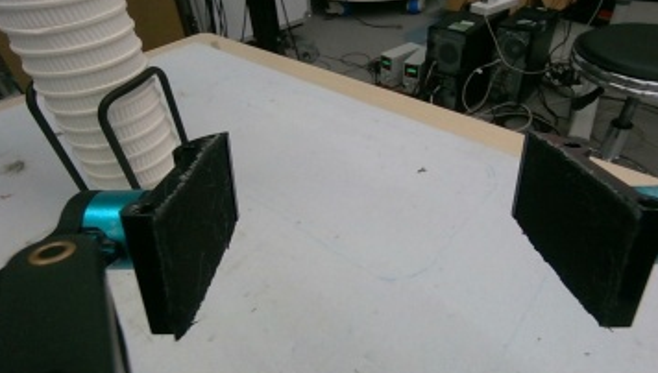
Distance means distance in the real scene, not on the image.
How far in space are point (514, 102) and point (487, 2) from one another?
0.43 meters

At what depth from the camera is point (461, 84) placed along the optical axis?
1610mm

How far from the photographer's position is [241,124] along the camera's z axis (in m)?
0.49

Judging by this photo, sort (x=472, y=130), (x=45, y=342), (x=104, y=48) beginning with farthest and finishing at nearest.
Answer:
(x=472, y=130) → (x=104, y=48) → (x=45, y=342)

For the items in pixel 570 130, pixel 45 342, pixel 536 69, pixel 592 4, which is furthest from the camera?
pixel 592 4

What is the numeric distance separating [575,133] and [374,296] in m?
1.42

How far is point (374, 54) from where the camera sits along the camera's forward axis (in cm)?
230.1

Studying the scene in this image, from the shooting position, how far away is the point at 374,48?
2.37 metres

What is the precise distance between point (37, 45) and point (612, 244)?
1.044 ft

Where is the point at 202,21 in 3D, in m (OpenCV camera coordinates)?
(-0.634, -0.831, 2.018)

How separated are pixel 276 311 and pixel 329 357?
5.1cm

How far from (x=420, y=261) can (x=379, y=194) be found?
0.08m

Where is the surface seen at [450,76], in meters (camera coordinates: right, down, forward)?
(0.492, -0.447, 1.604)

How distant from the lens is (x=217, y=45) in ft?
2.49

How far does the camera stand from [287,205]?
0.37m

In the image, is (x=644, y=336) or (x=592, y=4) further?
(x=592, y=4)

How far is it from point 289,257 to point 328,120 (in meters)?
0.21

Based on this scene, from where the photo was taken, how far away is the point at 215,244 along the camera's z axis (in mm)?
95

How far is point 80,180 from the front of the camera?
348 millimetres

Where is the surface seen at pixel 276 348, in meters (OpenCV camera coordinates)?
(-0.034, 0.104, 0.262)

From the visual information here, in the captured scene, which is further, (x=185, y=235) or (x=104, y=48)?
(x=104, y=48)

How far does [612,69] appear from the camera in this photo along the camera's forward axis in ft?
2.67

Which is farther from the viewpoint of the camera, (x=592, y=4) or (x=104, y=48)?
(x=592, y=4)
